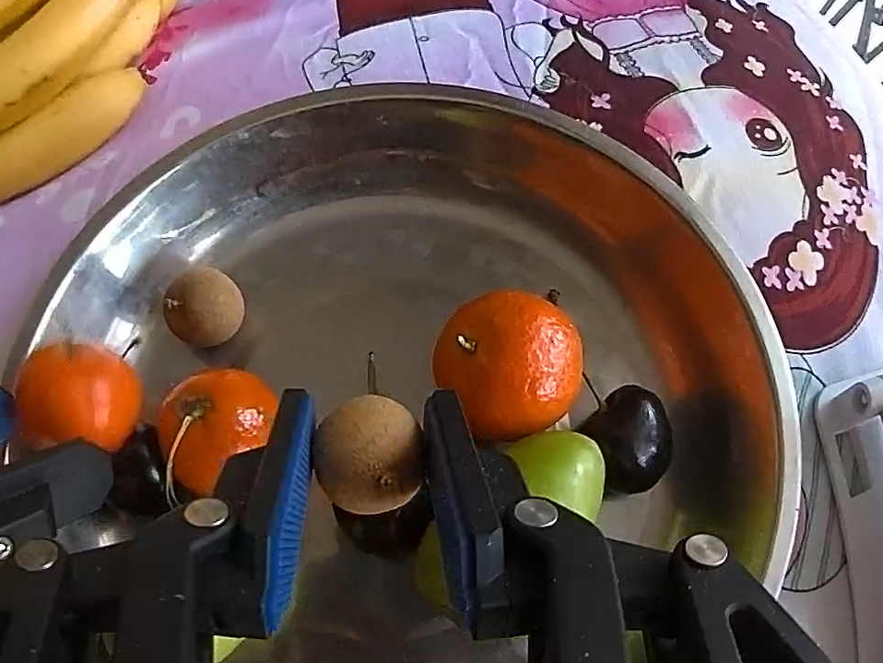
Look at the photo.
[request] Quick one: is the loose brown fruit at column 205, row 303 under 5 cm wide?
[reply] yes
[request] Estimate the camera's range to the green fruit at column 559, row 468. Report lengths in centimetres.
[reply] About 12.2 cm from the camera.
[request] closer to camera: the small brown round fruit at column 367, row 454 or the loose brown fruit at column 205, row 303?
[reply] The small brown round fruit is the nearer one.
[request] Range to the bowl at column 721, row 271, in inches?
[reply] I'd estimate 5.7 in.
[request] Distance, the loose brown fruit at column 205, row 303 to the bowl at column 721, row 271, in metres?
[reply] roughly 0.158 m
